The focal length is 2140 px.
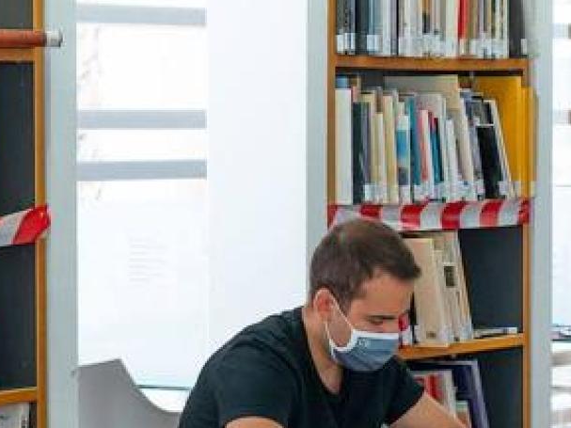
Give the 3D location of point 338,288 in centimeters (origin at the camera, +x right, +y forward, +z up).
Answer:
(10, 418, -14)

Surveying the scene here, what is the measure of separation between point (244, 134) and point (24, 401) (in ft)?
3.66

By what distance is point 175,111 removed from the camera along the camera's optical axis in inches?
256

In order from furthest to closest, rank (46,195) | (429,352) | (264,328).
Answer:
1. (429,352)
2. (46,195)
3. (264,328)

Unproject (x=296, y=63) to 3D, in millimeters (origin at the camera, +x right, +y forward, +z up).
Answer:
(30, 5605, 393)

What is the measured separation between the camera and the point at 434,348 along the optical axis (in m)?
6.01

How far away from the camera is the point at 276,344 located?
4134 millimetres

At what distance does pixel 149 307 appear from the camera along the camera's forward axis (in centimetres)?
649

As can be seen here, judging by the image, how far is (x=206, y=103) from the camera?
6.24 metres

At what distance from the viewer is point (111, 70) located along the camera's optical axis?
6.38 m

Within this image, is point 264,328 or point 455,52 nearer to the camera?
point 264,328

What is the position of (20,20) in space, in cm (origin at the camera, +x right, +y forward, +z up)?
(-61, 498, 45)

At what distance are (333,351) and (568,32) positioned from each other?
3741 millimetres

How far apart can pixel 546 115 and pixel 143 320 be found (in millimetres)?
1359

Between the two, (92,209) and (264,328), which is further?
(92,209)

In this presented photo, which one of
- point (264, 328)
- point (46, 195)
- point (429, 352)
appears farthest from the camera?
point (429, 352)

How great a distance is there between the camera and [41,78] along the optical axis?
4965 millimetres

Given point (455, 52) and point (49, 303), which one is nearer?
point (49, 303)

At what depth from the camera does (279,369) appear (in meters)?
4.09

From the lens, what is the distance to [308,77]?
559cm

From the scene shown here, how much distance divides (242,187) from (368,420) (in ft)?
4.99

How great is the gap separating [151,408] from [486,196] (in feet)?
3.85

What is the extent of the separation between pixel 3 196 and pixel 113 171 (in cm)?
137
